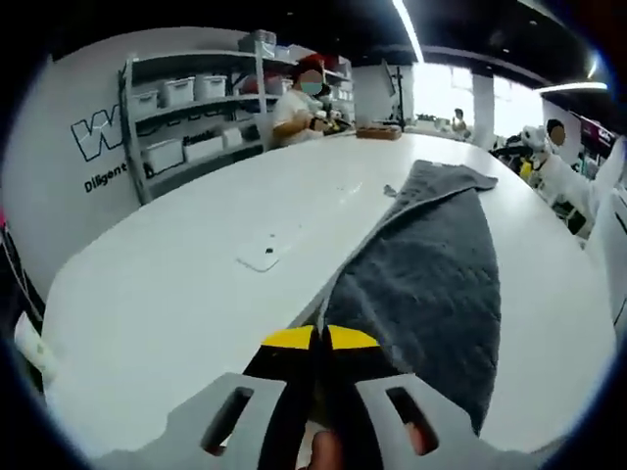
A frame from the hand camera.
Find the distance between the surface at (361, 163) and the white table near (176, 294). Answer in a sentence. The vector from the surface at (361, 163) to the white table near (176, 294) has a length of 58.7 centimetres.
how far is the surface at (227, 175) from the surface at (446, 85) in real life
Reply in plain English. Straight-line distance, the surface at (446, 85) to the surface at (227, 175): 614.5 centimetres.
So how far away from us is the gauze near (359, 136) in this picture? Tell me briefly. I can't spot any gauze.
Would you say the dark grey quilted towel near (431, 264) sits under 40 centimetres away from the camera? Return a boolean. True
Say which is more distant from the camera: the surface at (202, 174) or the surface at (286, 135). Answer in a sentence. Depth comparison of the surface at (202, 174) and the surface at (286, 135): the farther is the surface at (202, 174).
